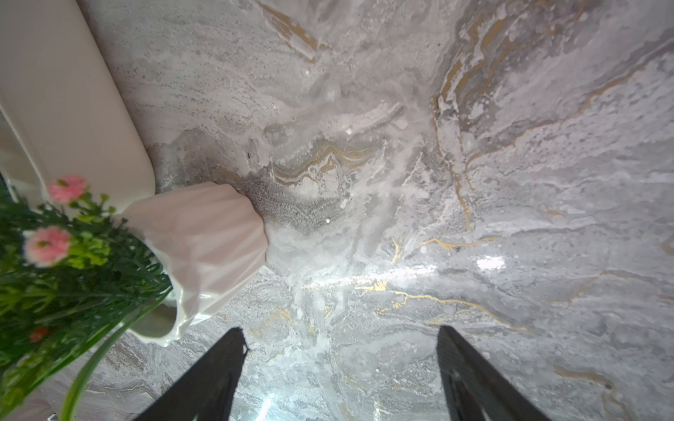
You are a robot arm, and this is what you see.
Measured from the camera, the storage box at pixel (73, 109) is 17.0 cm away.
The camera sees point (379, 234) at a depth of 17.1 cm.
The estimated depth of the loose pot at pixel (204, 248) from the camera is 14.7 cm.
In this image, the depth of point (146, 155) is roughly 21.4 cm.
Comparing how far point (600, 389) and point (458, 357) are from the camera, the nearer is point (458, 357).
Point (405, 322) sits 18.4 cm from the camera.
